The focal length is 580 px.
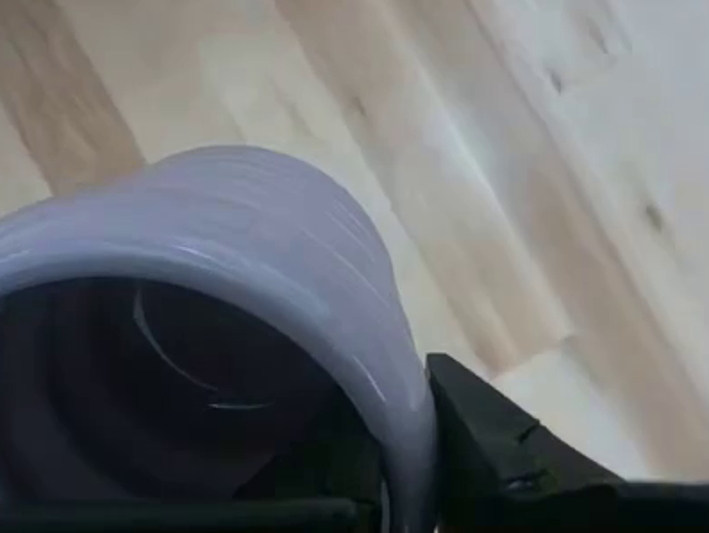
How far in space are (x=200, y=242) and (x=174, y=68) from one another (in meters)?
0.220

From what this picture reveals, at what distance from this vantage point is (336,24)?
0.268 m

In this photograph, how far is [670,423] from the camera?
269 millimetres

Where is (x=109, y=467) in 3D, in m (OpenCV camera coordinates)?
(-0.054, 0.045, 0.126)

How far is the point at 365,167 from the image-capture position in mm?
267

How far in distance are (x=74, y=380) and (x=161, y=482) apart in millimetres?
31

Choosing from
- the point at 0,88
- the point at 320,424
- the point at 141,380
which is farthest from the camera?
the point at 0,88

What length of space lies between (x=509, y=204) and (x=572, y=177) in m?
0.031

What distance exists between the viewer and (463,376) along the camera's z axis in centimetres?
9.6

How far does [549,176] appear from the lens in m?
0.269

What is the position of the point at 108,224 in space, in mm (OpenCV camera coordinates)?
(-32, -6, 75)

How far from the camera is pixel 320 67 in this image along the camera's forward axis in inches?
10.52

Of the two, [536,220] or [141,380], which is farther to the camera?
[536,220]

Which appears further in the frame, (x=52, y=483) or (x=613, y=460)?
(x=613, y=460)

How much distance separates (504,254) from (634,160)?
74 millimetres

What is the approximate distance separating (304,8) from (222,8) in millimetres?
38

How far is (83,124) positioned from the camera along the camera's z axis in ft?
0.866

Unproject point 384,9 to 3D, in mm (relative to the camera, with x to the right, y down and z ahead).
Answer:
(14, -117, 268)

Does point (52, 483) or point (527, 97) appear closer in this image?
point (52, 483)

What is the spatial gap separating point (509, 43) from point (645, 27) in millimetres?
63

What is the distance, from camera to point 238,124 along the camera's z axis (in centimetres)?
26.6

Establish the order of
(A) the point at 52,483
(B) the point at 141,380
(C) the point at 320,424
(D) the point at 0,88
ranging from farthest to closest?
(D) the point at 0,88 > (B) the point at 141,380 > (A) the point at 52,483 > (C) the point at 320,424

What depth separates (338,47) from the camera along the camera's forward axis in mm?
267
